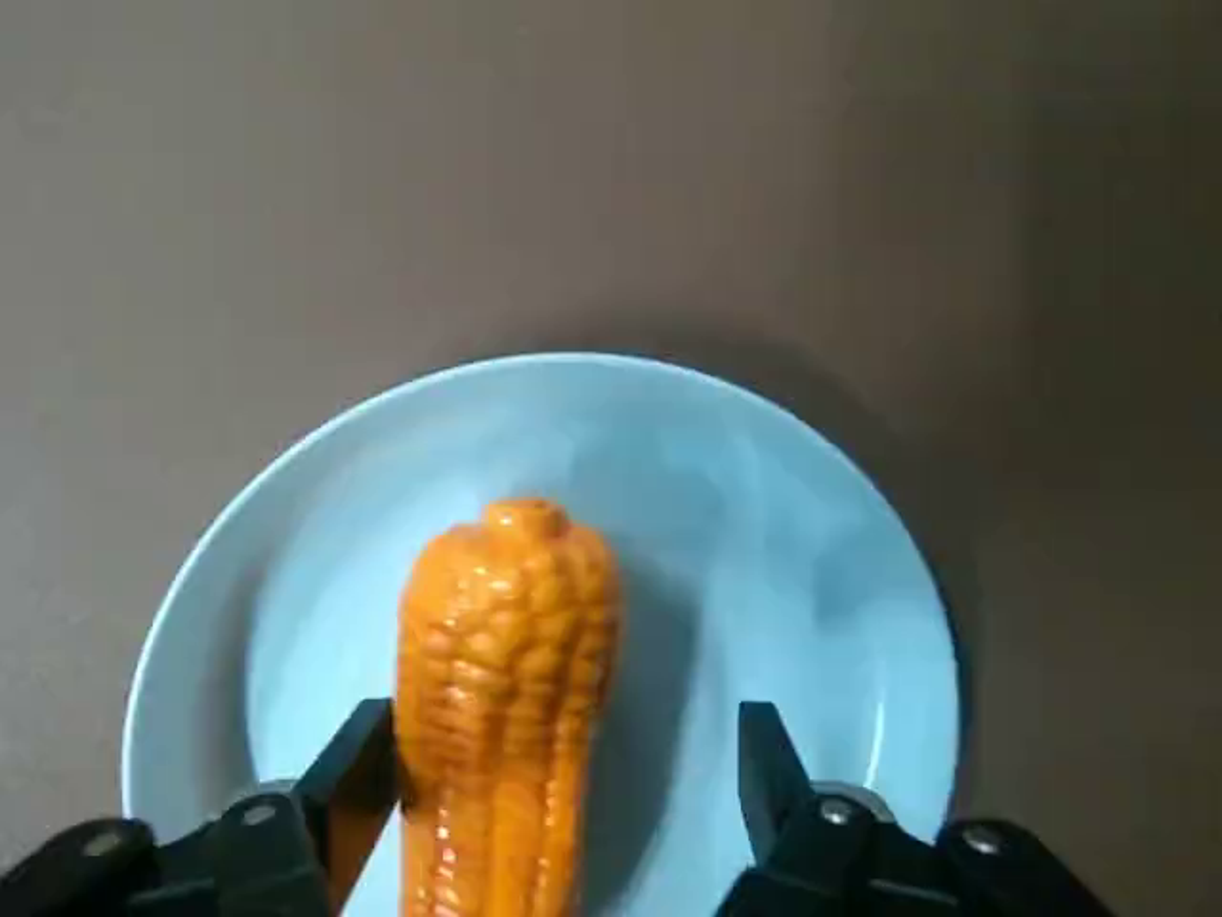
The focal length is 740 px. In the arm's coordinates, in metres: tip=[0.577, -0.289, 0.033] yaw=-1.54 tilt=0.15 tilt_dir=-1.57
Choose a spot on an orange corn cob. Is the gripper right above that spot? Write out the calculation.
Orange corn cob: at (506, 669)
Spot straight below the gripper: (572, 720)
Error right in the image: about -0.013 m
Error up in the image: about 0.019 m
Image right, in the arm's axes = (cos(yaw), sin(yaw)) = (cos(-1.54), sin(-1.54)) = (0.031, -1.000)
Image up, in the arm's axes = (-sin(yaw), cos(yaw)) = (1.000, 0.031)
Move = error right * image right + error up * image up = -0.013 * (0.031, -1.000) + 0.019 * (1.000, 0.031) = (0.019, 0.014) m
New position = tip + move = (0.577, -0.289) + (0.019, 0.014) = (0.596, -0.275) m
Length of the move = sqrt(0.019^2 + 0.014^2) = 0.024 m
Lined up (within 0.02 m)? 0.024 >= 0.02, so no
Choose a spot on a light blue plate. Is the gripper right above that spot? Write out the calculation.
Light blue plate: at (802, 574)
Spot straight below the gripper: (572, 720)
Error right in the image: about 0.059 m
Error up in the image: about 0.023 m
Image right, in the arm's axes = (cos(yaw), sin(yaw)) = (cos(-1.54), sin(-1.54)) = (0.031, -1.000)
Image up, in the arm's axes = (-sin(yaw), cos(yaw)) = (1.000, 0.031)
Move = error right * image right + error up * image up = 0.059 * (0.031, -1.000) + 0.023 * (1.000, 0.031) = (0.025, -0.058) m
New position = tip + move = (0.577, -0.289) + (0.025, -0.058) = (0.602, -0.347) m
Length of the move = sqrt(0.025^2 + (-0.058)^2) = 0.063 m
Lined up (within 0.02 m)? 0.063 >= 0.02, so no
